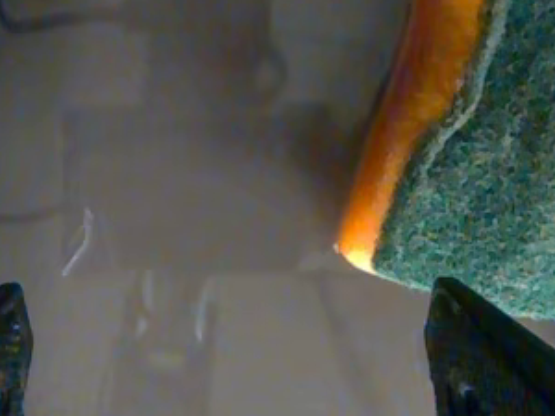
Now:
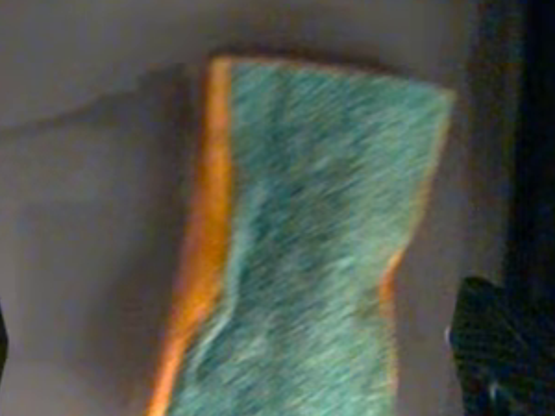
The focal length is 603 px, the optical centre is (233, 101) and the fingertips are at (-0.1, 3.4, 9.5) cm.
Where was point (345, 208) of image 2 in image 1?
out of view
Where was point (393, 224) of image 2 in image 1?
out of view
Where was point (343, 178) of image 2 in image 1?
out of view
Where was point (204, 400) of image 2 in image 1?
[437, 200]
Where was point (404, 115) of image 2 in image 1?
out of view
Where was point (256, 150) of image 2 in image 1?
out of view
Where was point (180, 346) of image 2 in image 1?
[409, 144]
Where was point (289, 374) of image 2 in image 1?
[541, 177]
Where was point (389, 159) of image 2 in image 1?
out of view
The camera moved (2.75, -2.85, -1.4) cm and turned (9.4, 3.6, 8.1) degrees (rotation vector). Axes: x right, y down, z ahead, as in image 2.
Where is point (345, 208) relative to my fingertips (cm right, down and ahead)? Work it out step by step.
Match in image 1: out of view, so can't triangulate
Estimated depth ~ 13.3 cm
Right of the camera = (x - centre x) * depth / focal length = (345 - 233) * 13.3 / 603 = 2.5 cm
Down from the camera = (y - centre y) * depth / focal length = (208 - 101) * 13.3 / 603 = 2.4 cm
From the fingertips = (right, down, depth) - fingertips = (2.5, 2.4, 13.3) - (-0.1, 3.4, 9.5) = (2.6, -1.0, 3.8) cm
Between the fingers? no
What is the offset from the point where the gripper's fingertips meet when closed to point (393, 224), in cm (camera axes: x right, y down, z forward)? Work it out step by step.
Match in image 1: out of view, so can't triangulate
Estimated depth ~ 13.5 cm
Right of the camera = (x - centre x) * depth / focal length = (393 - 233) * 13.5 / 603 = 3.6 cm
Down from the camera = (y - centre y) * depth / focal length = (224 - 101) * 13.5 / 603 = 2.8 cm
From the fingertips = (right, down, depth) - fingertips = (3.6, 2.8, 13.5) - (-0.1, 3.4, 9.5) = (3.7, -0.6, 4.0) cm
Between the fingers? no
